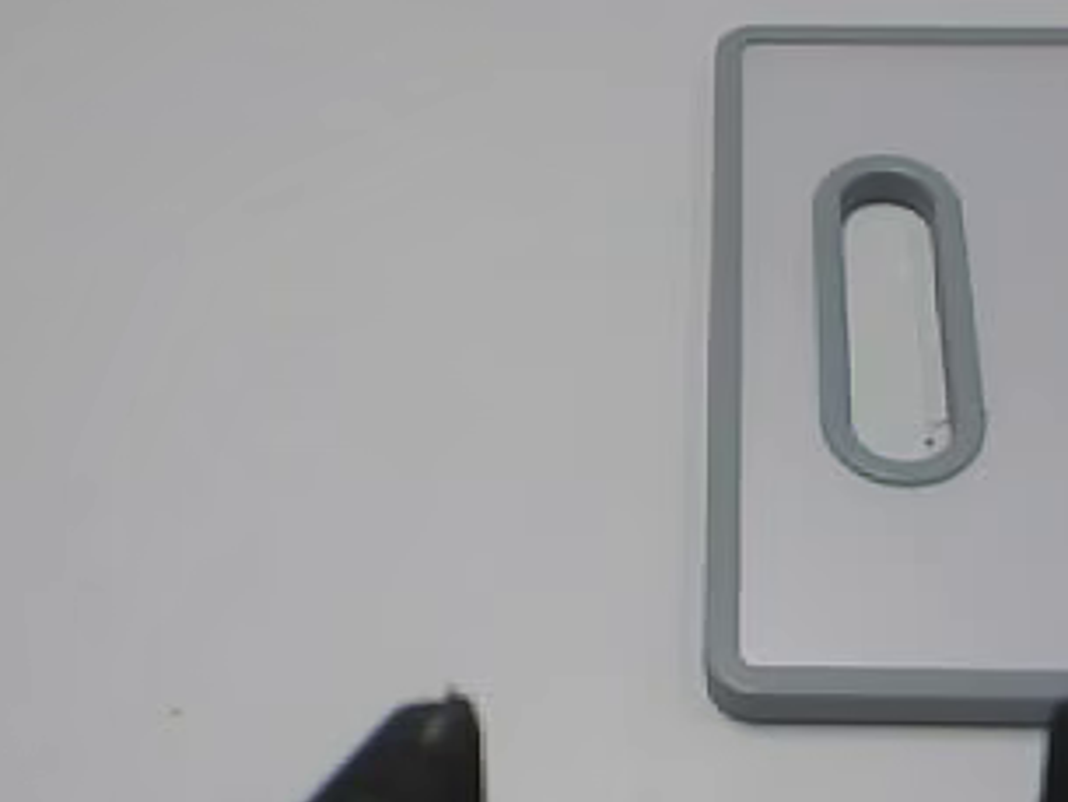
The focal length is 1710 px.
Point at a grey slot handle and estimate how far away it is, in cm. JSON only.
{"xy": [870, 180], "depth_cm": 47.4}
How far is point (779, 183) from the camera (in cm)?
47.5
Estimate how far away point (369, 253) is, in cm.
46.4
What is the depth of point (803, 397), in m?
0.425
